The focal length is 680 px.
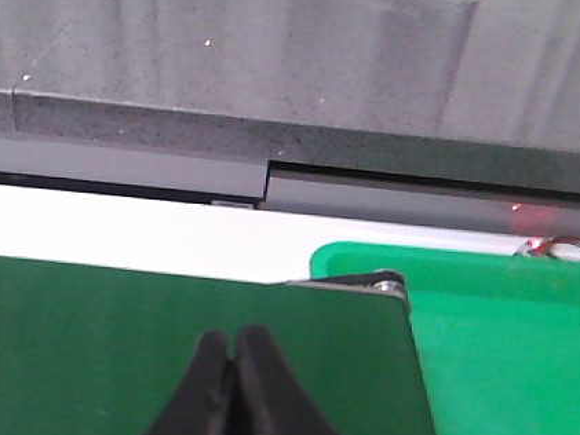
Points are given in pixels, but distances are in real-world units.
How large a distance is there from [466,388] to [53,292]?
0.910 ft

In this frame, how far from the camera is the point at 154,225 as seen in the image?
57.5 centimetres

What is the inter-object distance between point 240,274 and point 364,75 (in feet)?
0.845

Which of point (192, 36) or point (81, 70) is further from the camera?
point (192, 36)

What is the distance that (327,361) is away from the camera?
37.9cm

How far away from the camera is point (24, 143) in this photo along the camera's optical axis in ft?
1.882

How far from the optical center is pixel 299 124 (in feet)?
1.865

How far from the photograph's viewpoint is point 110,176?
60.0 centimetres

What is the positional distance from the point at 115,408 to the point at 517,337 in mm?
319

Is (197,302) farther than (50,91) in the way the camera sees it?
No

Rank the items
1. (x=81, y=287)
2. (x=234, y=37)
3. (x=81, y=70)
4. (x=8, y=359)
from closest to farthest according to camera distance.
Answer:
(x=8, y=359), (x=81, y=287), (x=81, y=70), (x=234, y=37)

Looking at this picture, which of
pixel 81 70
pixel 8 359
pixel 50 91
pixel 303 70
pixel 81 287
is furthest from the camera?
pixel 303 70

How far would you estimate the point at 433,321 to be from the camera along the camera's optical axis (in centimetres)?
52.5

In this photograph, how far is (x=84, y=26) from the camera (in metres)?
0.689

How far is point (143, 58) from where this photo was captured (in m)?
0.639

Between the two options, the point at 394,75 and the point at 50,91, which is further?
the point at 394,75

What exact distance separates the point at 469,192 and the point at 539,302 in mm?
117

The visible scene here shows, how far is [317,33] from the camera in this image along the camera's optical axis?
2.498 feet

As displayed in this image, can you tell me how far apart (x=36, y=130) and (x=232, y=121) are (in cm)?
16.7

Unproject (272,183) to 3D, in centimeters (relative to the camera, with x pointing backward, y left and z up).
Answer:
(-61.2, 1.6, 3.1)

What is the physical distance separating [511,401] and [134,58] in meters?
0.435

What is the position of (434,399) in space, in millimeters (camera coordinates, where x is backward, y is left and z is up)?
(-459, -94, -119)

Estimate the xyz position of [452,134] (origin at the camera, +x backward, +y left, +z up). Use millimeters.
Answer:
(-589, -137, 71)
